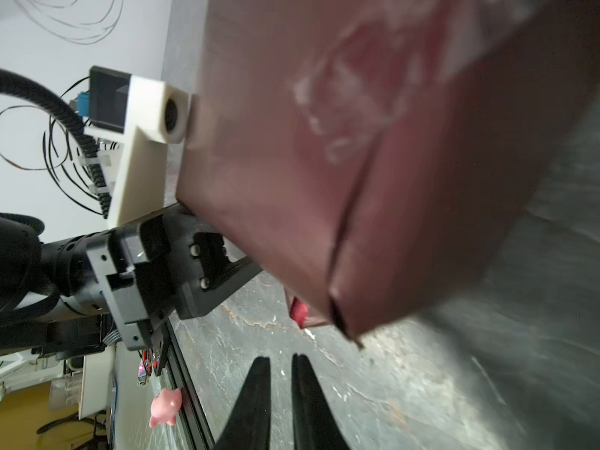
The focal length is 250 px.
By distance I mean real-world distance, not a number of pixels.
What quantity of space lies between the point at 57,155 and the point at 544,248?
0.76 m

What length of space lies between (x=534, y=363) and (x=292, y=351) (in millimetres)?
125

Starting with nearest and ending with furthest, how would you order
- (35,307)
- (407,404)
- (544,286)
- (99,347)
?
(544,286) → (407,404) → (35,307) → (99,347)

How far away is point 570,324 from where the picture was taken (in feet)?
0.28

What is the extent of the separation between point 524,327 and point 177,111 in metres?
0.20

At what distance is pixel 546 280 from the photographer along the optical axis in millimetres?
91

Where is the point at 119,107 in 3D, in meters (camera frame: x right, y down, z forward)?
(-0.101, -0.061, 0.131)

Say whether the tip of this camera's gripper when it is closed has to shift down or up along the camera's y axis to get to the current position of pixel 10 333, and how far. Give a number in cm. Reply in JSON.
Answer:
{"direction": "down", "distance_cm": 2.1}

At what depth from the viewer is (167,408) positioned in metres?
0.29

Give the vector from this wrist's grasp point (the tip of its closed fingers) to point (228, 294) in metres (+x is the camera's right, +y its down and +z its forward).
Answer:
(-0.039, -0.008, 0.063)

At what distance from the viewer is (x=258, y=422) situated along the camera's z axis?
0.209 feet

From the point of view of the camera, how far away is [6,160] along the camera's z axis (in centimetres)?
46.0

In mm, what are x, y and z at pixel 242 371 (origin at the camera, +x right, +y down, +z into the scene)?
(-51, 120, 218)

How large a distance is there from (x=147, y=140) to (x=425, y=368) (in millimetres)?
181

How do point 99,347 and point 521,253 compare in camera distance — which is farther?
point 99,347

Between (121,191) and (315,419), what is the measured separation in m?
0.14

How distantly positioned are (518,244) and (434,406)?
70mm

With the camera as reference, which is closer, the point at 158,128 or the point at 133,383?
the point at 158,128

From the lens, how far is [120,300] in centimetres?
12.4

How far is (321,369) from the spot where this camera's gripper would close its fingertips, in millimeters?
72

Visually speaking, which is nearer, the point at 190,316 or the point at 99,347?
the point at 190,316

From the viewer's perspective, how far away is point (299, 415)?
7.0 cm

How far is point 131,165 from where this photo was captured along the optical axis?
0.14 m

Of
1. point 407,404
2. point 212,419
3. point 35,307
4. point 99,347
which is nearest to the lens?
point 407,404

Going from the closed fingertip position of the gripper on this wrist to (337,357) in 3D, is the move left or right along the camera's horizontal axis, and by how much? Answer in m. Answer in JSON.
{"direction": "right", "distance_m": 0.028}

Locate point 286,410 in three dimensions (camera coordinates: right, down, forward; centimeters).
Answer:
(-1.1, 12.1, 17.6)

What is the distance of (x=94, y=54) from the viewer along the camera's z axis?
1.619 feet
